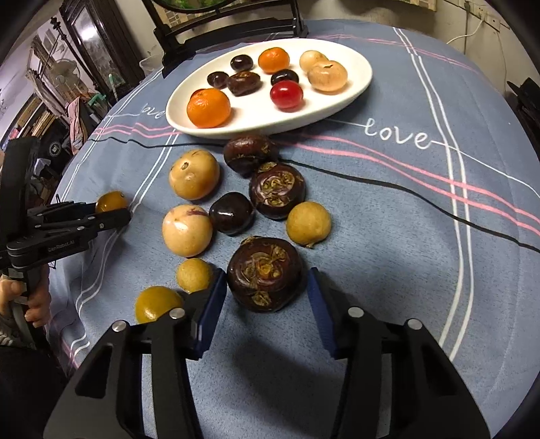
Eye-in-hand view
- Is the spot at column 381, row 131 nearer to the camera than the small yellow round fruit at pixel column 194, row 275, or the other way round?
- The small yellow round fruit at pixel column 194, row 275 is closest.
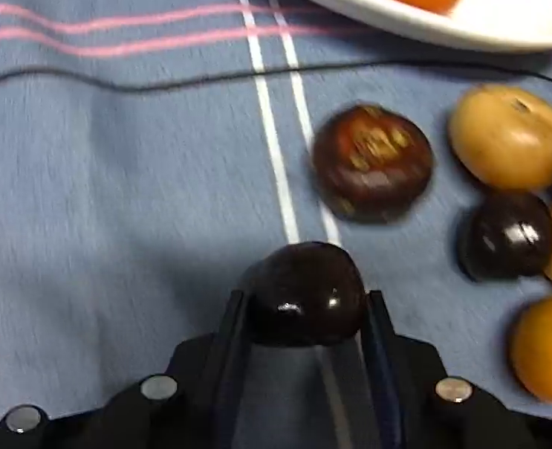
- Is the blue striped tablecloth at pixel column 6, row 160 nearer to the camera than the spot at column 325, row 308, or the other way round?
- The spot at column 325, row 308 is closest.
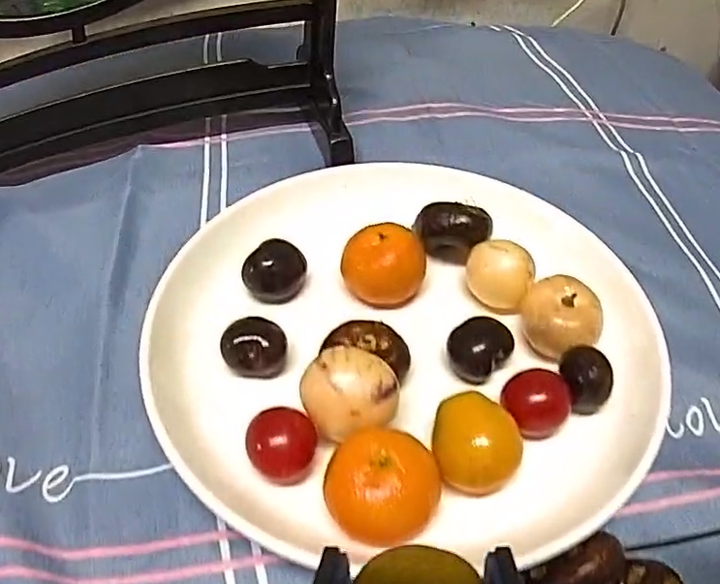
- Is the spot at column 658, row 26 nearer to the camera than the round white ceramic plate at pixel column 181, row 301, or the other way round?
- The round white ceramic plate at pixel column 181, row 301 is closest.
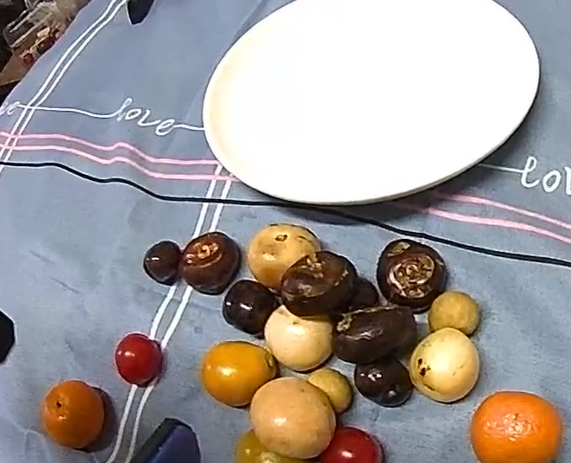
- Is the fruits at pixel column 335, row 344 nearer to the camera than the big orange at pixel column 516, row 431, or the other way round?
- The big orange is closest.
